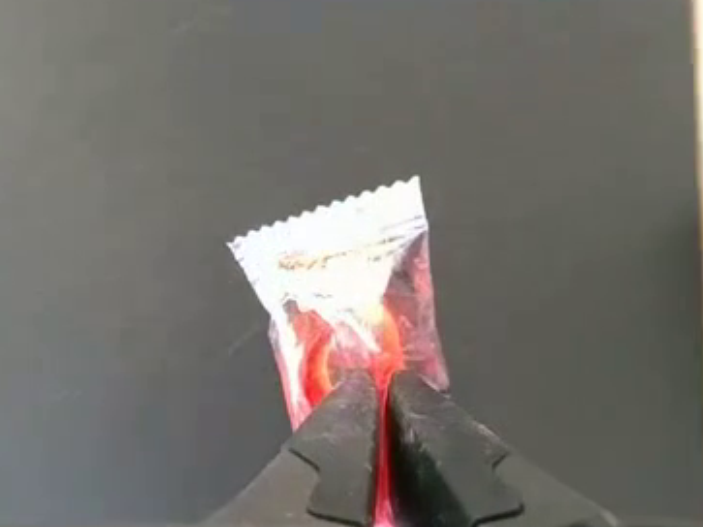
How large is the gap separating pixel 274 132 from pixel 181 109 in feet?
0.106

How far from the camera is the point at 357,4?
0.767ft

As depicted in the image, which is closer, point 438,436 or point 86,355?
point 438,436

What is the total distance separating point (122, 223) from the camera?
0.200 m

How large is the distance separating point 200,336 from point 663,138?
187mm

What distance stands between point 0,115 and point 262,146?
0.085 meters

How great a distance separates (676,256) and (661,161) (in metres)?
0.037

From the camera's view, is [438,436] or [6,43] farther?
[6,43]

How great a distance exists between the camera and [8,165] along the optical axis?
19.8 centimetres

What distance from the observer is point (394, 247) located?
4.74 inches

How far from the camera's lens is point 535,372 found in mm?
214

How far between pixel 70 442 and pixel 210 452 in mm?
42

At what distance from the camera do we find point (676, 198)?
0.239 meters

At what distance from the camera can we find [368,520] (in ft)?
0.201

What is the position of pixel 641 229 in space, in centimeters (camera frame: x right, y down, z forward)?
(10.6, -1.2, 23.4)

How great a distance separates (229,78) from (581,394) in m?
0.162

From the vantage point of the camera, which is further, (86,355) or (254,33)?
(254,33)

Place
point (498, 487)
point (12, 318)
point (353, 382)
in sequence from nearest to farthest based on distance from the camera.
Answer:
1. point (498, 487)
2. point (353, 382)
3. point (12, 318)

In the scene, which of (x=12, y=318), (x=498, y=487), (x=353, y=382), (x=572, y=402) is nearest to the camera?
(x=498, y=487)

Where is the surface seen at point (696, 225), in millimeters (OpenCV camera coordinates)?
(128, -14, 238)

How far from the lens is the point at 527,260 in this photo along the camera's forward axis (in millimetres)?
222

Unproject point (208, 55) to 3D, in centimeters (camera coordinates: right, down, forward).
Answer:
(-5.0, -7.2, 21.9)

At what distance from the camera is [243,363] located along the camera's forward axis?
0.197 m
